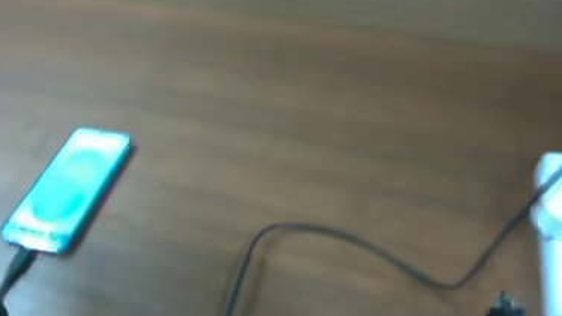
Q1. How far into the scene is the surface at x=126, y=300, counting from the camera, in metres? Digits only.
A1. 0.384

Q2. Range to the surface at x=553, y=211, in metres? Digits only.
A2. 0.395

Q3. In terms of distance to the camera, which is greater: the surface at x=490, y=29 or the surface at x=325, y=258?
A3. surface at x=490, y=29

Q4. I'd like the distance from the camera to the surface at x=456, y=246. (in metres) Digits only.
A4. 0.428

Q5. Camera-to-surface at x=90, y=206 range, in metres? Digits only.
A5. 0.441

